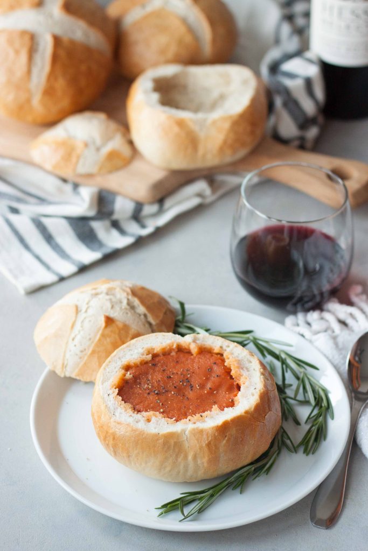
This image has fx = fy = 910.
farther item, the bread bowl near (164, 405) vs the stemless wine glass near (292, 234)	The stemless wine glass
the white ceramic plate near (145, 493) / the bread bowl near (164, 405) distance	6.2 centimetres
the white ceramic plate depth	62.4 centimetres
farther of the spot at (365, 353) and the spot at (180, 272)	The spot at (180, 272)
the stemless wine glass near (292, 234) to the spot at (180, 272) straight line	16.0 centimetres
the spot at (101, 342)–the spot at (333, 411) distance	18.0 centimetres
